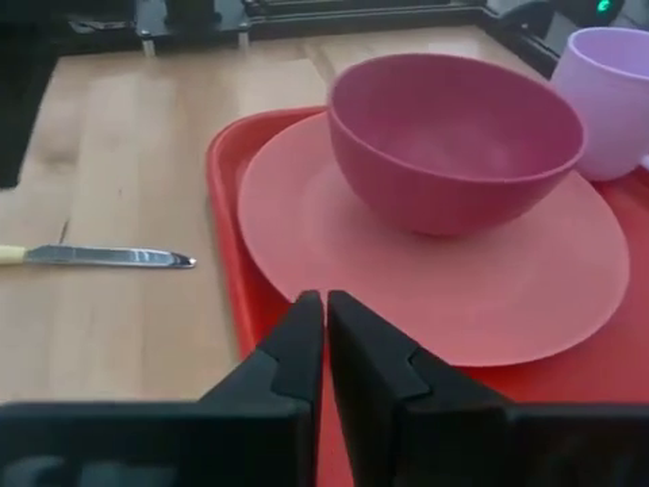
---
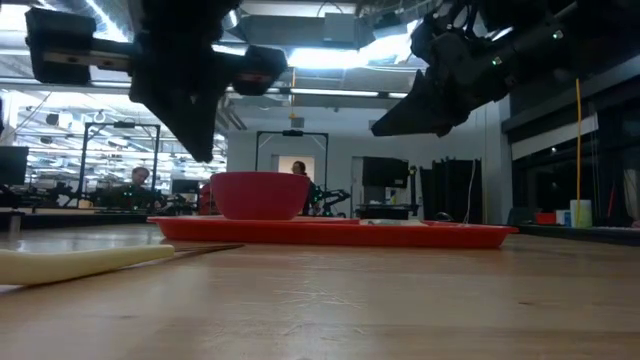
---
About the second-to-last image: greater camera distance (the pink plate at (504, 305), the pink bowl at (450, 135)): The pink bowl.
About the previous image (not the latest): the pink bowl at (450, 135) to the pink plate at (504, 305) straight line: 12.8 cm.
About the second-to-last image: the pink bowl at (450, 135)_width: 14.0 cm.
